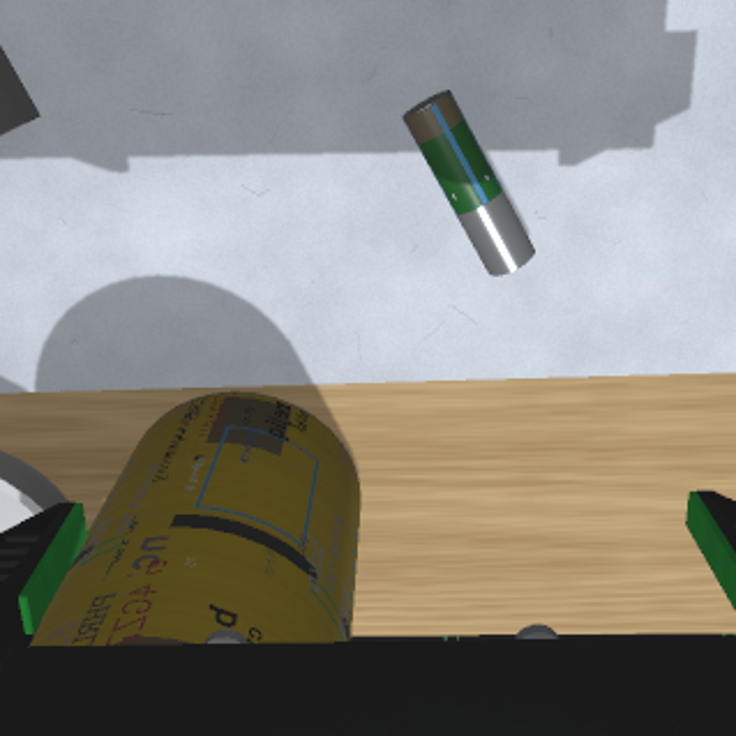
**whether the surface at [460, 529] is farther from the viewer than the battery at [469, 183]**
Yes

**Please give distance of the surface at [686, 631] from the battery at [469, 183].**
7.0 inches

**Range to the surface at [197, 573]?**
7.0 inches

**Distance of the surface at [617, 631] from camera < 7 inches?**
No

**Give me the range from the camera to the surface at [174, 554].**
7.2 inches

**what depth is the surface at [686, 631] at**
11.4 inches

**Estimate the distance between the camera and the surface at [158, 393].**
10.1 inches

**How distant is the surface at [617, 631] from the surface at [158, 393]?**
6.8 inches

